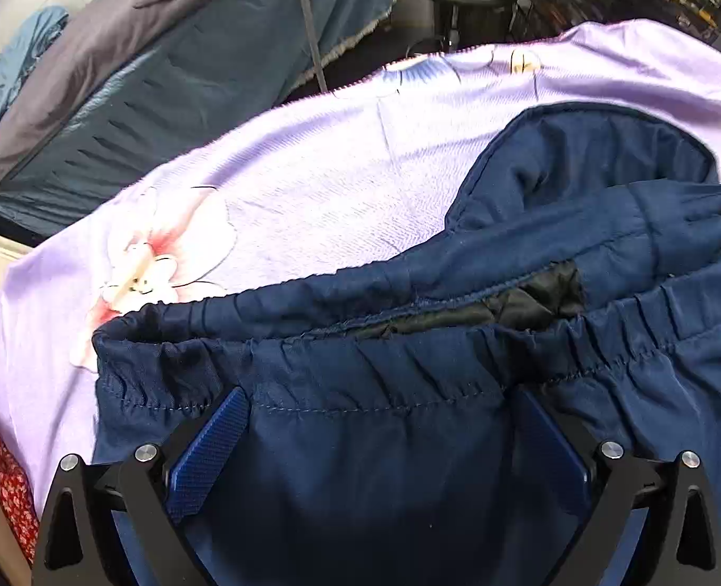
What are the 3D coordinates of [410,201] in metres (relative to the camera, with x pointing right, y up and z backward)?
(0.024, 0.044, -0.151)

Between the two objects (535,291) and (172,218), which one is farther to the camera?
(172,218)

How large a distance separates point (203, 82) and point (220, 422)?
0.684 meters

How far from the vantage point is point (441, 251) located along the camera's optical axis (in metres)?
0.099

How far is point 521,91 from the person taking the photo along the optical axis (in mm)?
162

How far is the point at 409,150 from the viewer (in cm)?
15.7

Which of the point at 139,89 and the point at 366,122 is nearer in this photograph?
the point at 366,122

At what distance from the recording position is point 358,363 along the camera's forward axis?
10.0 centimetres

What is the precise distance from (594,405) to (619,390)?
11mm

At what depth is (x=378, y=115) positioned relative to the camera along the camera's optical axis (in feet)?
0.541

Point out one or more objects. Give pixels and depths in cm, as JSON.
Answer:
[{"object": "elastic waistband", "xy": [360, 394], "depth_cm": 10.2}, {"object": "lilac flowered bedsheet", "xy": [286, 183], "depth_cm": 16.1}]

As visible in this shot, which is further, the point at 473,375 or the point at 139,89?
the point at 139,89

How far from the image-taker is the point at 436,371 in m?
0.096

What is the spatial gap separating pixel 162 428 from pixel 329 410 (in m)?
0.073

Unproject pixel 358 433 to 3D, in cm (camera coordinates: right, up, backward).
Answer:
(-0.1, -4.6, -10.1)

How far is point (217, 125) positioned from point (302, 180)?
0.659 m

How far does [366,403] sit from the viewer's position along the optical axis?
102 mm

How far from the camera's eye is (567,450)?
60 mm
